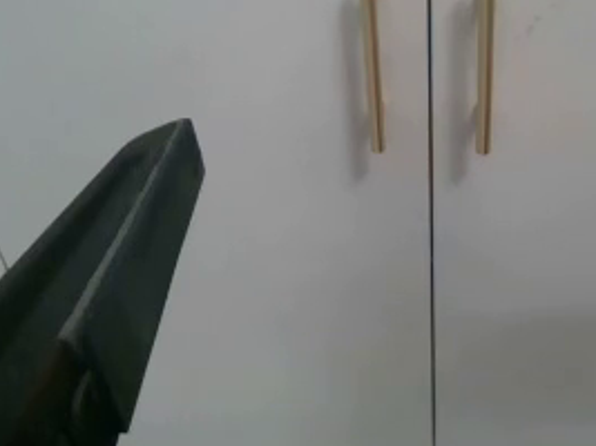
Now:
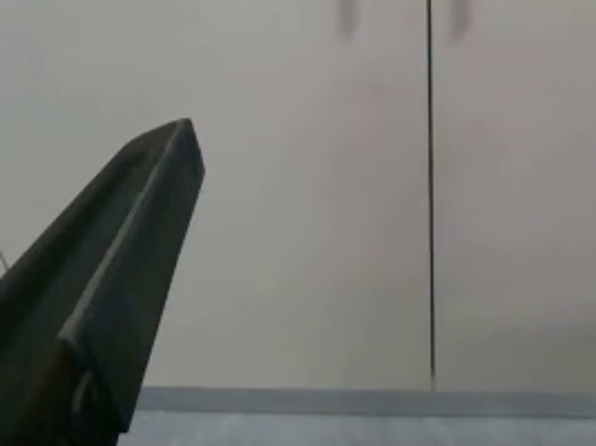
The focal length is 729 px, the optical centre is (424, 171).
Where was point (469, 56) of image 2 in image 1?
[466, 197]
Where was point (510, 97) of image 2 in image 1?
[502, 228]
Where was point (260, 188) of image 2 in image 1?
[279, 300]
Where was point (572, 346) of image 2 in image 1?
[560, 427]
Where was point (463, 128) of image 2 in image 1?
[460, 252]
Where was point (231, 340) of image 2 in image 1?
[250, 421]
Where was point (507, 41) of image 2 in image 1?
[500, 185]
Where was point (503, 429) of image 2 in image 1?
out of view
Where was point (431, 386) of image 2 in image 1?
out of view
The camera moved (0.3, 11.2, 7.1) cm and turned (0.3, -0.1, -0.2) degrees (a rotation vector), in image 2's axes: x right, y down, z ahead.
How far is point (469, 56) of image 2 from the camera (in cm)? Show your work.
Same point in image 1: (466, 197)
Lens distortion: small
With the camera's turn undone = (466, 197) rotated by (-0.3, 0.1, 0.2) degrees = (467, 201)
Parallax in y = 201 - 56 = 145 px
Pixels from centre = 201 - 171 = 30 px
Depth = (focal length × move down - pixels from centre × move ahead) / parallax = (729 × 11.2 - 30 × 7.1) / 145 = (8164.8 - 213) / 145 = 7951.8 / 145 = 54.8 cm
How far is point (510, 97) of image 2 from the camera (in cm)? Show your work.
Same point in image 1: (502, 228)
Lens distortion: small
With the camera's turn undone = (502, 228) rotated by (-0.3, 0.1, 0.2) degrees = (503, 232)
Parallax in y = 232 - 97 = 135 px
Pixels from centre = 232 - 171 = 61 px
Depth = (focal length × move down - pixels from centre × move ahead) / parallax = (729 × 11.2 - 61 × 7.1) / 135 = (8164.8 - 433.1) / 135 = 7731.7 / 135 = 57.3 cm
